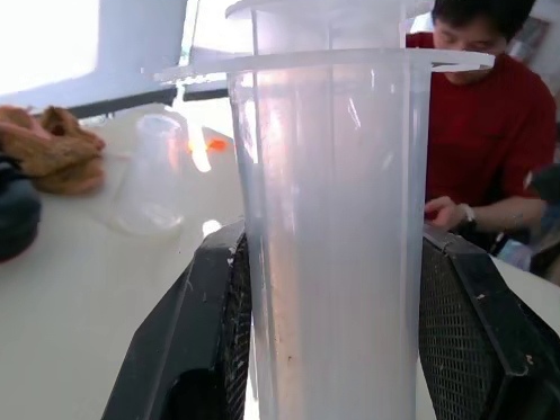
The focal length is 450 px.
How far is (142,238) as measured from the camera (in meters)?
0.550

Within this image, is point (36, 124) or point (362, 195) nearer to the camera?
point (362, 195)

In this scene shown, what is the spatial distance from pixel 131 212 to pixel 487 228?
0.797 metres

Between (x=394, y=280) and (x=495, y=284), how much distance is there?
19 mm

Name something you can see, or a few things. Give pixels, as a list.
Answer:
- red shirt (480, 121)
- clear barrel (334, 267)

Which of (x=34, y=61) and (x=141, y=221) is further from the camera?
(x=34, y=61)

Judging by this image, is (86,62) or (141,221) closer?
(141,221)

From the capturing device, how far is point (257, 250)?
0.088m

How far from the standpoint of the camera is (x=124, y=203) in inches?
21.05

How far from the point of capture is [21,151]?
0.517 metres

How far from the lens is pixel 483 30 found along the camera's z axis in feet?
2.799

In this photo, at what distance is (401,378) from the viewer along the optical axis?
0.093 metres

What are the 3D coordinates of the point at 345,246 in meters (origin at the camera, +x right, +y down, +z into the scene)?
(0.012, 0.007, 0.081)

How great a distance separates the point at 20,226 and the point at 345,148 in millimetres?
467

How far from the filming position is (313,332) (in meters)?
0.087

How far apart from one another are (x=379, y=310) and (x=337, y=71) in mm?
45

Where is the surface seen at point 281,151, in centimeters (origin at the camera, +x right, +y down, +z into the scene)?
(0.0, -1.0, 7.7)

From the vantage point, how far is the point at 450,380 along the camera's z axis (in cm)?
7.4
